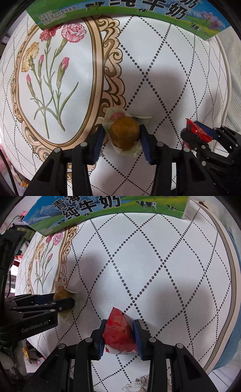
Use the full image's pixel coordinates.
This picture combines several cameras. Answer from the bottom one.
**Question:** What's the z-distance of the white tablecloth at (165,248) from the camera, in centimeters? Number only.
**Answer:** 8.5

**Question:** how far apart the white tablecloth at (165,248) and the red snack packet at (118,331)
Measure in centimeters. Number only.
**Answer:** 10.3

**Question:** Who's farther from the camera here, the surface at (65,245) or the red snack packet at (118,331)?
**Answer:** surface at (65,245)

